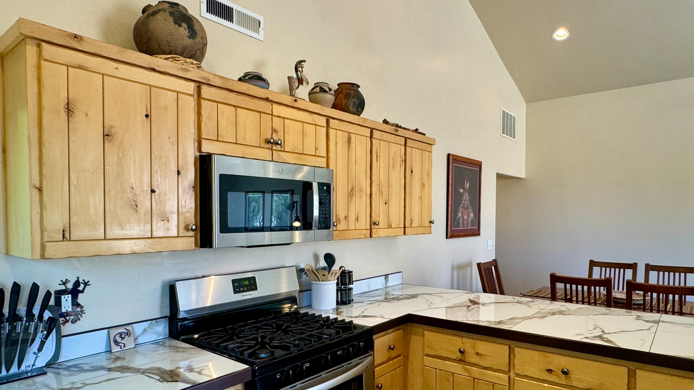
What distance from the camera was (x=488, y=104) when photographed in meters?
4.97

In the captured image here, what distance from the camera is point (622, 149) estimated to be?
5091mm

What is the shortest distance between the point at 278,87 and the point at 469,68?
8.71 feet

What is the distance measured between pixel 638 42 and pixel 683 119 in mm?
1098

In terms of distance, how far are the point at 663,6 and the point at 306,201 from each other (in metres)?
3.87

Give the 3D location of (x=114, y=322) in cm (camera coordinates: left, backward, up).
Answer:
(102, -189, -57)

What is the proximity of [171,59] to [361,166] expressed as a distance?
125 centimetres

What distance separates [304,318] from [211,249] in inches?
24.2

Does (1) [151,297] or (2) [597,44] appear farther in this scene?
(2) [597,44]

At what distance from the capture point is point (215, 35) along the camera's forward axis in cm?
238

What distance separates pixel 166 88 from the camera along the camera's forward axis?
178 centimetres

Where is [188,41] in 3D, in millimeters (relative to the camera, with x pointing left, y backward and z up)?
(668, -1914, 643)

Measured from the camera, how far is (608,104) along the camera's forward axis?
5.21m

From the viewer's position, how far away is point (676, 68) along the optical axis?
4.59 metres

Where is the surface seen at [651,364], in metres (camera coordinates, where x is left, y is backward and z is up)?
(-1.30, -1.72, -0.72)

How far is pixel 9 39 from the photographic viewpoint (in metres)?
1.53

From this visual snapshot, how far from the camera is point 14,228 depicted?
5.23ft

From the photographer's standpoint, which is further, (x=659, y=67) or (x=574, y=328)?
(x=659, y=67)

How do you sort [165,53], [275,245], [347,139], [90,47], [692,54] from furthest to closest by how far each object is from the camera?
[692,54]
[347,139]
[275,245]
[165,53]
[90,47]

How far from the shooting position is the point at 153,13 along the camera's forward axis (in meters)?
1.88

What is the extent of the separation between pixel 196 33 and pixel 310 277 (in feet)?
4.86

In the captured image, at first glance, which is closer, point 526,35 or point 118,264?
point 118,264

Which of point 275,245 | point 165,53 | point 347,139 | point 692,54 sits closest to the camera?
point 165,53
